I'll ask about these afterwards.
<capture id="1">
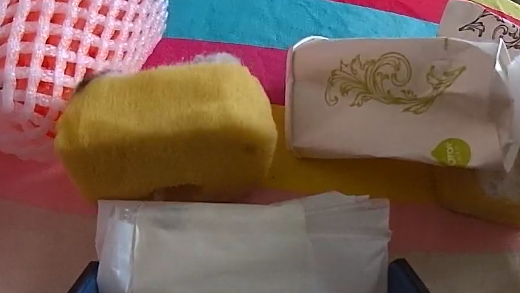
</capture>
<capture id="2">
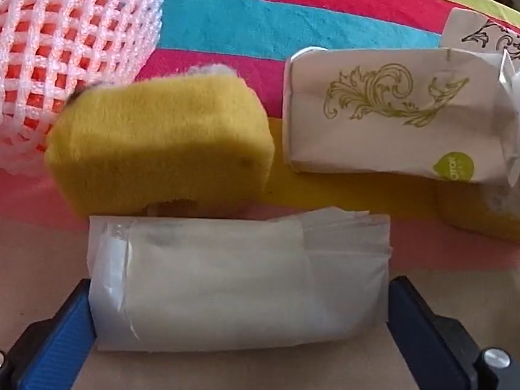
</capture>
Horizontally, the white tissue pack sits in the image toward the left.
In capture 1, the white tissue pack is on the left.
